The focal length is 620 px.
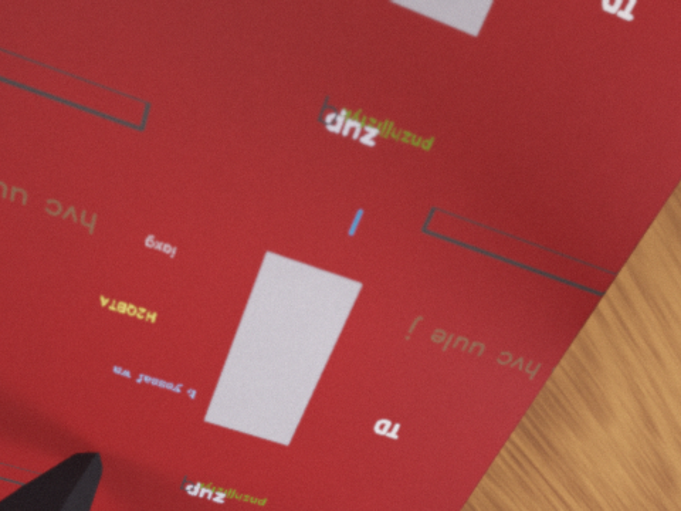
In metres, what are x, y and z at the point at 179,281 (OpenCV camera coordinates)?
(-0.024, 0.004, 0.091)

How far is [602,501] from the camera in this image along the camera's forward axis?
0.466 feet

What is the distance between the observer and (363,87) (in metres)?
0.079

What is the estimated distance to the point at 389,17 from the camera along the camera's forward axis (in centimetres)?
7.5

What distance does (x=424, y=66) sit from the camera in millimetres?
78

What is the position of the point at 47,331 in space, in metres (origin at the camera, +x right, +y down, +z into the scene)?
(-0.045, 0.012, 0.095)

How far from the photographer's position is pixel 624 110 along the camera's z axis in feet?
0.264

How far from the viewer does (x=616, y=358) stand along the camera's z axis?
12.5 cm

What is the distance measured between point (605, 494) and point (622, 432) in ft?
0.060

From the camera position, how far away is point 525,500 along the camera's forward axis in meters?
0.142

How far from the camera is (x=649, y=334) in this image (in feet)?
0.401

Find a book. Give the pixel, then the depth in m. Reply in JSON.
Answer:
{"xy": [258, 233], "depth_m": 0.088}
